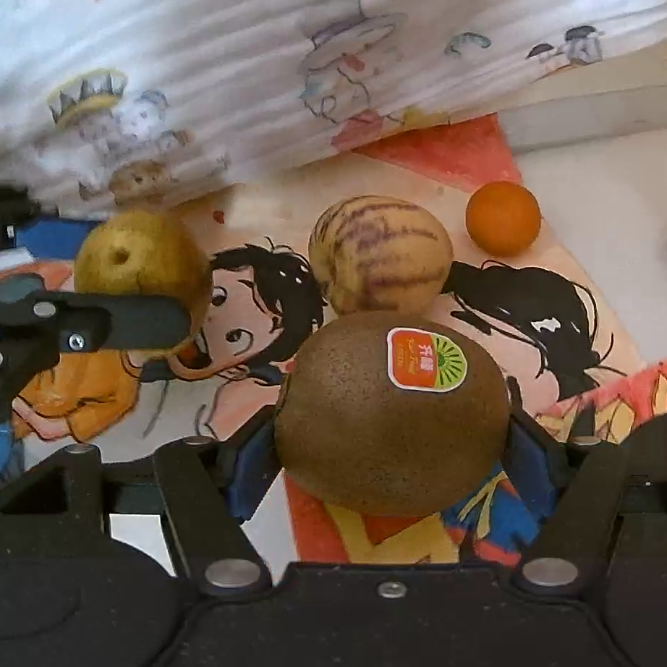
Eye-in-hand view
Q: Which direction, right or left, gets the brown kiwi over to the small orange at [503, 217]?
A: right
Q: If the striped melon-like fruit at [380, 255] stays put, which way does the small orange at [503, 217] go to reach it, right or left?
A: left
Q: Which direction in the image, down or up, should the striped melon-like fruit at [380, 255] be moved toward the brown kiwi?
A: down
